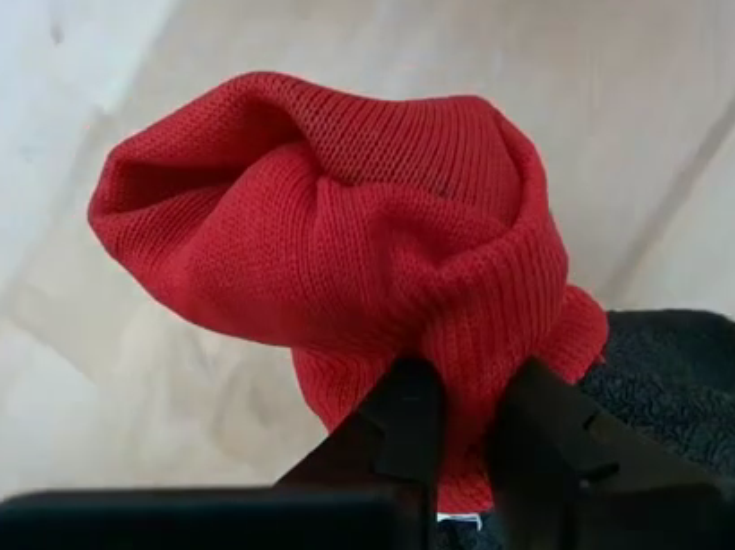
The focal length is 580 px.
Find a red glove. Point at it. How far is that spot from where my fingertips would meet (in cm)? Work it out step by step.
Where the fingertips would meet: at (449, 358), depth: about 11.0 cm
Red glove: at (321, 215), depth: about 8.3 cm
Forward = object depth - fingertip depth = 8.3 - 11.0 = -2.7 cm
Right of the fingertips: about -2.1 cm
Down from the fingertips: about -2.5 cm
Total distance = sqrt(forward^2 + right^2 + down^2) = sqrt((-2.7)^2 + (-2.1)^2 + (-2.5)^2) = 4.2 cm
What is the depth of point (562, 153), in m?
0.20
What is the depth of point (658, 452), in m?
0.06
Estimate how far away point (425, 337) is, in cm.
8.6
